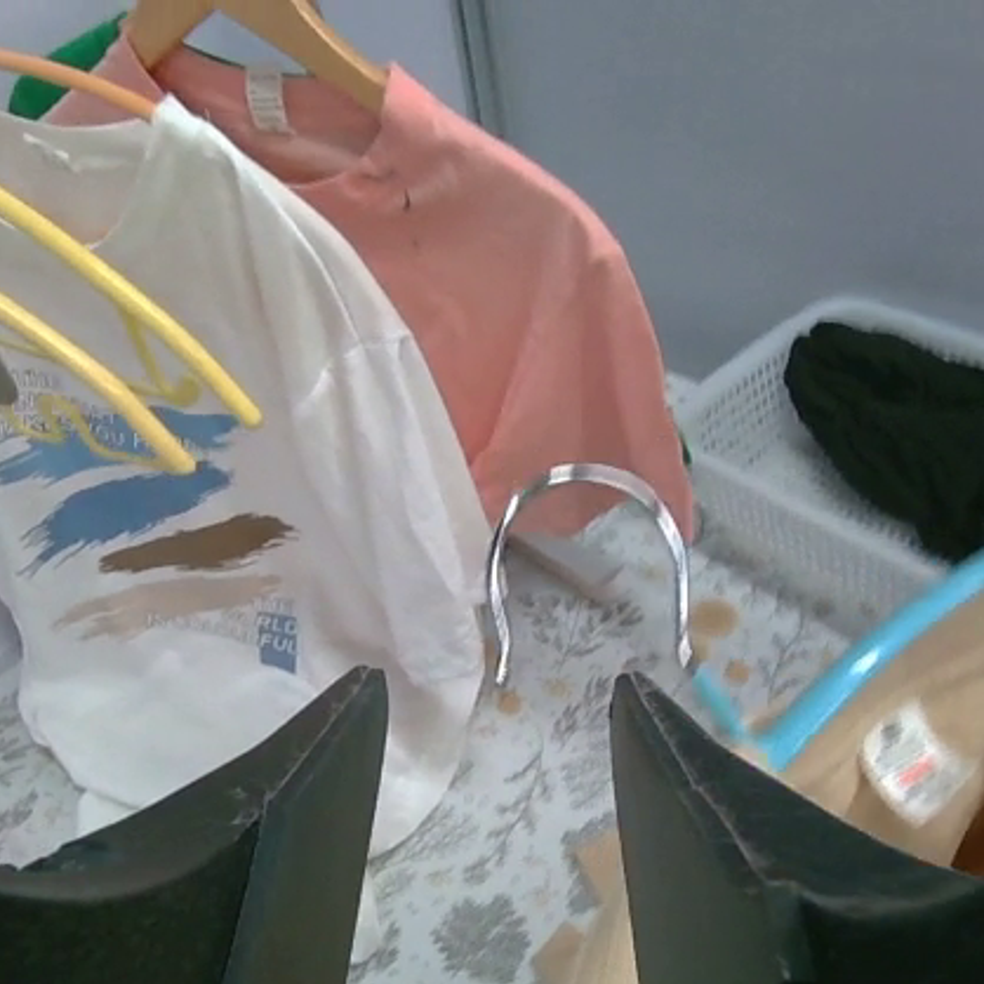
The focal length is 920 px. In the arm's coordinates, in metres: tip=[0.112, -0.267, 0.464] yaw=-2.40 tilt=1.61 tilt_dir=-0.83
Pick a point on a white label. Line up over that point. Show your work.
White label: at (914, 770)
Spot straight below the gripper: below the picture
Offset right in the picture ≈ 0.107 m
Offset up in the picture ≈ 0.047 m
Picture right, in the arm's axes = (cos(yaw), sin(yaw)) = (cos(-2.40), sin(-2.40)) = (-0.737, -0.675)
Picture up, in the arm's axes = (-sin(yaw), cos(yaw)) = (0.675, -0.737)
Move = offset right × picture right + offset up × picture up = 0.107 × (-0.737, -0.675) + 0.047 × (0.675, -0.737) = (-0.047, -0.107) m
Goal = tip + move = (0.112, -0.267) + (-0.047, -0.107) = (0.065, -0.374) m
Distance to move = √((-0.047)² + (-0.107)²) = 0.117 m
Lined up before the move (within 0.02 m)? 0.117 ≥ 0.02, so no
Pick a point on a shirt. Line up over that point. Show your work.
Shirt: at (512, 283)
Spot straight below the gripper: below the picture
Offset right in the picture ≈ -0.014 m
Offset up in the picture ≈ 0.395 m
Picture right, in the arm's axes = (cos(yaw), sin(yaw)) = (cos(-2.40), sin(-2.40)) = (-0.737, -0.675)
Picture up, in the arm's axes = (-sin(yaw), cos(yaw)) = (0.675, -0.737)
Move = offset right × picture right + offset up × picture up = -0.014 × (-0.737, -0.675) + 0.395 × (0.675, -0.737) = (0.277, -0.282) m
Goal = tip + move = (0.112, -0.267) + (0.277, -0.282) = (0.389, -0.549) m
Distance to move = √(0.277² + (-0.282)²) = 0.395 m
Lined up before the move (within 0.02 m)? 0.395 ≥ 0.02, so no
